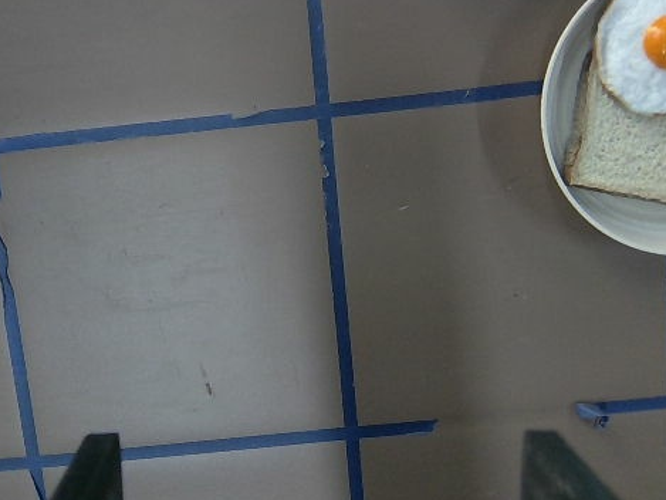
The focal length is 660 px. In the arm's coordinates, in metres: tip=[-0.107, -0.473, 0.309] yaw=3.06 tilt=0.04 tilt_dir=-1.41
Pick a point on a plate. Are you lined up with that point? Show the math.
Plate: pixel (645, 232)
Spot straight below the gripper: (289, 258)
Error right in the image ≈ 0.247 m
Error up in the image ≈ 0.016 m
Image right, in the arm's axes = (cos(yaw), sin(yaw)) = (cos(3.06), sin(3.06)) = (-0.997, 0.082)
Image up, in the arm's axes = (-sin(yaw), cos(yaw)) = (-0.082, -0.997)
Move = error right × image right + error up × image up = 0.247 × (-0.997, 0.082) + 0.016 × (-0.082, -0.997) = (-0.248, 0.004) m
Goal = tip + move = (-0.107, -0.473) + (-0.248, 0.004) = (-0.355, -0.469) m
Distance to move = √((-0.248)² + 0.004²) = 0.248 m
Lined up (within 0.02 m)? 0.248 ≥ 0.02, so no
